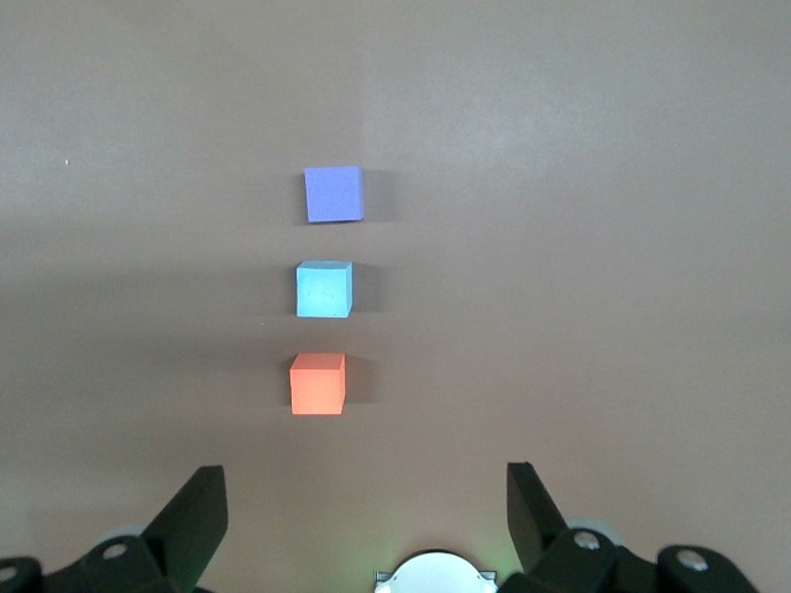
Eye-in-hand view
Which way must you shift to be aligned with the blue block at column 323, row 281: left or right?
Left, no doubt.

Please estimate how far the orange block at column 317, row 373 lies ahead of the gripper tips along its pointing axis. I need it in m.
Around 0.420 meters to go.

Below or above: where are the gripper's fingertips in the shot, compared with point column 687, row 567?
The gripper's fingertips appear above point column 687, row 567 in the shot.

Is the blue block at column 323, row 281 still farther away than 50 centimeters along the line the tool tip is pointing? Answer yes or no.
No.

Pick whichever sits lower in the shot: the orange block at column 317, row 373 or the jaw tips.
The jaw tips are lower in the shot.

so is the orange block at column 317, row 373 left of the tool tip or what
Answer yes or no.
Yes.

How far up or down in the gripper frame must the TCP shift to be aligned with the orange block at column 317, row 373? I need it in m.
Move 0.082 meters down.

